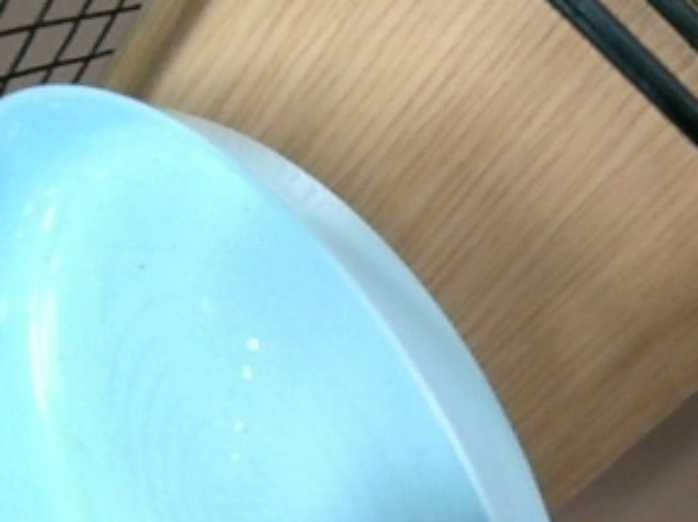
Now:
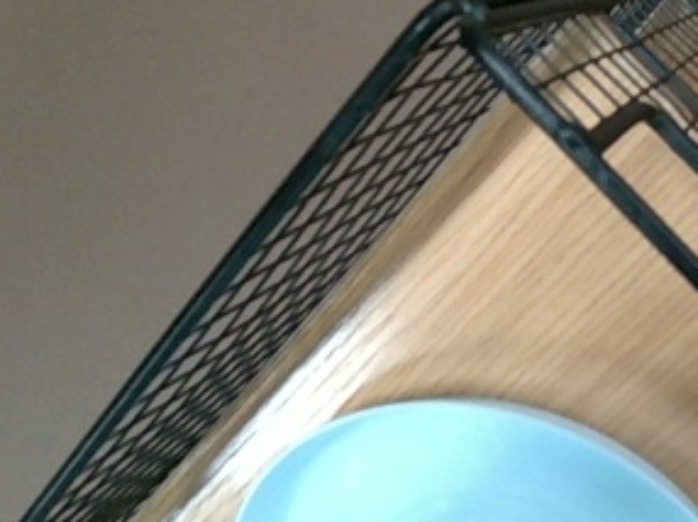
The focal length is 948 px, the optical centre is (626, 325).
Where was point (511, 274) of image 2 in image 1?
[296, 77]
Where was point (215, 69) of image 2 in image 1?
out of view
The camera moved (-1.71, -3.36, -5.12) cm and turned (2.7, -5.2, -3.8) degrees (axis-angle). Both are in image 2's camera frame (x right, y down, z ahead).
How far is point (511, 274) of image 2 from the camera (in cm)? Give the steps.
In image 1: (296, 77)
Lens distortion: small
Corrected for the turn = (296, 77) rotated by (-2.7, 5.2, 3.8) degrees = (408, 112)
Shift in y = 112 − 274 = -162 px
Pixels from centre = 112 − 325 = -213 px
Depth = (focal length × move down − pixels from centre × move ahead) / shift = (948 × (-3.36) − (-213) × (-5.12)) / (-162) = (-3185.28 − 1090.56) / (-162) = -4275.84 / (-162) = 26.4 cm
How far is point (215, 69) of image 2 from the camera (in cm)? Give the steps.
In image 1: out of view, so can't triangulate
Depth by eye ≈ 43.8 cm
